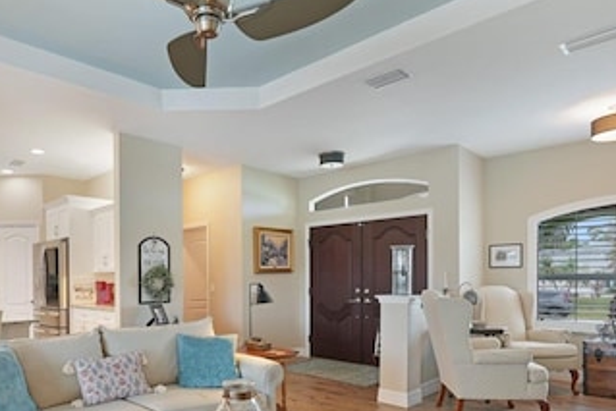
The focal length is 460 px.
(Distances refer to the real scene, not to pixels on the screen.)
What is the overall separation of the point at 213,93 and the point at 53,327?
3.84 meters

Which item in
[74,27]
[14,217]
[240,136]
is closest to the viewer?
[74,27]

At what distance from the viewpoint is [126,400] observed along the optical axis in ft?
8.56

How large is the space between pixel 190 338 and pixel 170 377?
1.04 feet

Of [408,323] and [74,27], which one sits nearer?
[74,27]

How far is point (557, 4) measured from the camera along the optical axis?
10.2 ft

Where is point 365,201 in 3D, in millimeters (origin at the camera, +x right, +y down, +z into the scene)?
(734, 20, 6858)

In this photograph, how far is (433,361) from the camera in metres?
5.10

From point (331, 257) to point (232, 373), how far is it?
3948mm

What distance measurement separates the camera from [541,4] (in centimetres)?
309

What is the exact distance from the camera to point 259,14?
7.29 feet

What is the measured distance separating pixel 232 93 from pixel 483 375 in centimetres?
326

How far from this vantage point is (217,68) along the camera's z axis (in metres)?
3.89

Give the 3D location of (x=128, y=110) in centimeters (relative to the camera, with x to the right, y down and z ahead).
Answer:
(-166, -83, 412)

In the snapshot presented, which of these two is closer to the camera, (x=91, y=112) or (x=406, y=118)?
(x=91, y=112)

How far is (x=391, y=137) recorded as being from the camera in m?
5.50

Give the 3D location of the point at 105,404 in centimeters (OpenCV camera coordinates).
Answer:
(-127, 124, 251)

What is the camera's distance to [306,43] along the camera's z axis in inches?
142

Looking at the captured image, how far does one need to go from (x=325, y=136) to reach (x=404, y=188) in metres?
1.71

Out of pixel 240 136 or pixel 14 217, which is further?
pixel 14 217

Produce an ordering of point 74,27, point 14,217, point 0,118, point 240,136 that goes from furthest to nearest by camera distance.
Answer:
1. point 14,217
2. point 240,136
3. point 0,118
4. point 74,27

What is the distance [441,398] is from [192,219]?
4.33 metres

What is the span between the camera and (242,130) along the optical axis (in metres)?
4.91
